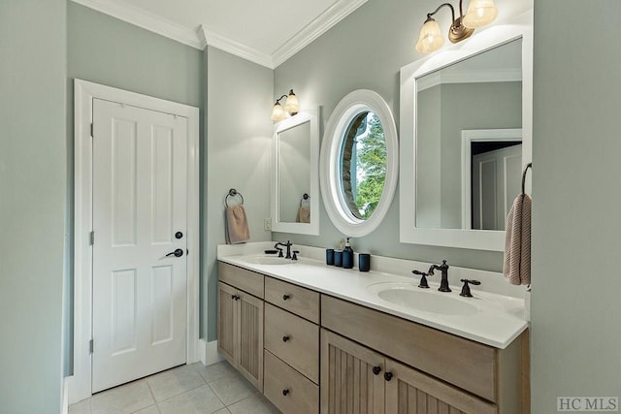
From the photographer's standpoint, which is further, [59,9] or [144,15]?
[144,15]

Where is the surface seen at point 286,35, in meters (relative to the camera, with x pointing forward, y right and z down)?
(2.46, -0.20, -1.47)

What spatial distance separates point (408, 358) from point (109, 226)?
2.11 metres

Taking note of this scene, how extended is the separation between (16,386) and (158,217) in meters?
1.21

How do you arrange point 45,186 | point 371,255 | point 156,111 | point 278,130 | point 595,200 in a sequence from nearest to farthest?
point 595,200 < point 45,186 < point 371,255 < point 156,111 < point 278,130

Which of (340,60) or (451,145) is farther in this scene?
(340,60)

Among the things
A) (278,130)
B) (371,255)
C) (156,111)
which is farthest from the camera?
(278,130)

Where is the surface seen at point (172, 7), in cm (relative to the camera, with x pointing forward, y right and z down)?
(212, -102, -147)

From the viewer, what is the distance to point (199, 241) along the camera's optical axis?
246cm

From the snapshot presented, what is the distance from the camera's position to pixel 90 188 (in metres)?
1.99

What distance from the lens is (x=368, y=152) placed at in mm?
2012

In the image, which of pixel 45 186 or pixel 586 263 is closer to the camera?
pixel 586 263

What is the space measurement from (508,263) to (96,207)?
2.43 meters

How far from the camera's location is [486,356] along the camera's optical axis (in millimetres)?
866

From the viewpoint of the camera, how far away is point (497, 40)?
1.34 m

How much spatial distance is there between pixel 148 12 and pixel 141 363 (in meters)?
2.66

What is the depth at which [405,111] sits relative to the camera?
5.58 ft

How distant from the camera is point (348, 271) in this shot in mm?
1870

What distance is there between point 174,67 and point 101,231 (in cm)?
142

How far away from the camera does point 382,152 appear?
6.27 feet

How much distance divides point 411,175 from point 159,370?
2379 mm

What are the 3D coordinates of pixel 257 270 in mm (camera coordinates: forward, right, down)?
(1906, -350, 424)

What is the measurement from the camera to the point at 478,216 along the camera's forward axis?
142 centimetres
